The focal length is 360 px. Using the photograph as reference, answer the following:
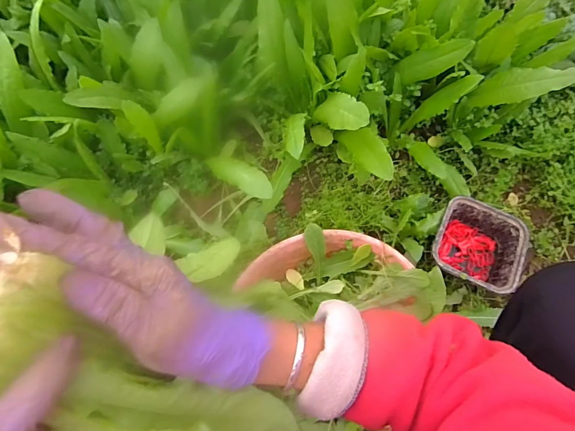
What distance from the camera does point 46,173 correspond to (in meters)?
0.758

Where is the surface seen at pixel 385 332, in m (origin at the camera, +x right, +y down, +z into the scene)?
(0.081, 0.094, 0.288)

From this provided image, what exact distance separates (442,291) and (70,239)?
543 mm

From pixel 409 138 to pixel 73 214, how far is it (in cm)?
63.8

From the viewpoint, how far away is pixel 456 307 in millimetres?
718

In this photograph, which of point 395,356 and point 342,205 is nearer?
point 395,356

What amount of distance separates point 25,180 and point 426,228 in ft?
2.446

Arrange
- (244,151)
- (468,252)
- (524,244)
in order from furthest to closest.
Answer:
(244,151), (468,252), (524,244)

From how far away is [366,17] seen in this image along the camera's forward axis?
0.666 m

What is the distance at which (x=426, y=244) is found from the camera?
2.362ft

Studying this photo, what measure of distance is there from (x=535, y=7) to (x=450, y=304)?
2.111 ft

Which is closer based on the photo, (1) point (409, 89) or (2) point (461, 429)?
(2) point (461, 429)

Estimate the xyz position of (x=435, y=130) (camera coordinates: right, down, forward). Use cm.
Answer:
(35.4, -20.3, 82.2)

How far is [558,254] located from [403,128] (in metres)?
0.428

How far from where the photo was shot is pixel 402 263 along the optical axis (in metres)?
0.625

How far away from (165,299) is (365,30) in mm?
675

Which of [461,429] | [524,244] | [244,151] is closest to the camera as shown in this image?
[461,429]

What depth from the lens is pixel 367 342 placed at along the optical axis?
0.281 m

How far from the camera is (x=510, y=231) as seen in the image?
0.695m

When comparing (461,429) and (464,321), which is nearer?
(461,429)

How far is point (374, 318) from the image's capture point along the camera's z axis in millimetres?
299

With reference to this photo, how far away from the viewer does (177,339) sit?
229 mm

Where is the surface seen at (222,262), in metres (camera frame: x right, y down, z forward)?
(-0.066, 0.049, 0.399)
